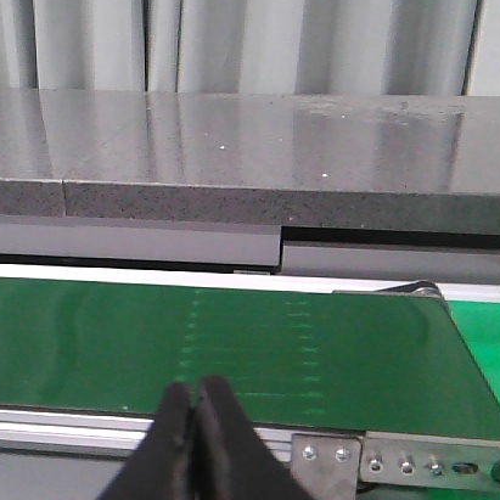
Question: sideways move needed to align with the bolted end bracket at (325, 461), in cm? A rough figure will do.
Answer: Looks like 6 centimeters to the right.

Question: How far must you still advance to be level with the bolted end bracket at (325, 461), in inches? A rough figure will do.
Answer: 6 inches along the approach axis.

